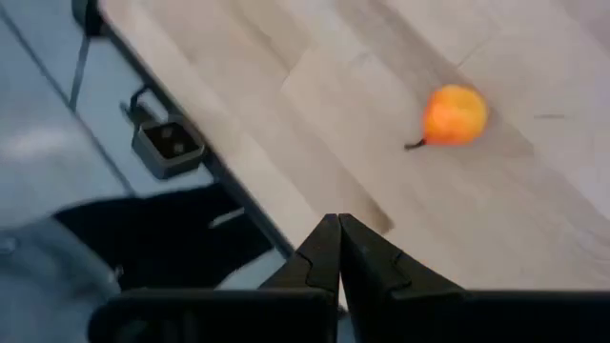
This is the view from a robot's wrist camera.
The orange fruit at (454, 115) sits 15.5 cm from the camera.
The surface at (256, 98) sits 24.7 cm from the camera.
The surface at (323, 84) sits 21.5 cm from the camera.
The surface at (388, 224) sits 22.2 cm from the camera.
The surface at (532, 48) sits 15.2 cm from the camera.
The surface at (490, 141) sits 17.3 cm from the camera.
